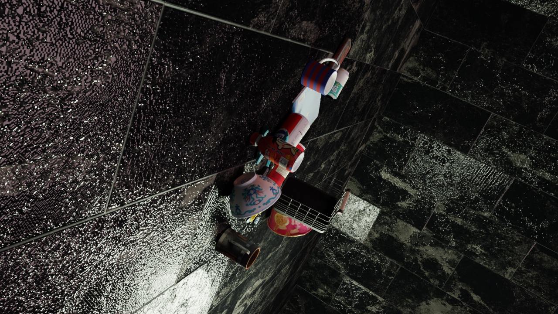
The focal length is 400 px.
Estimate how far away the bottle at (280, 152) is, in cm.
99.2
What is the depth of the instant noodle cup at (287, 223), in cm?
150.3
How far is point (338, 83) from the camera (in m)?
1.325
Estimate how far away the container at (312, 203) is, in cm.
141.0
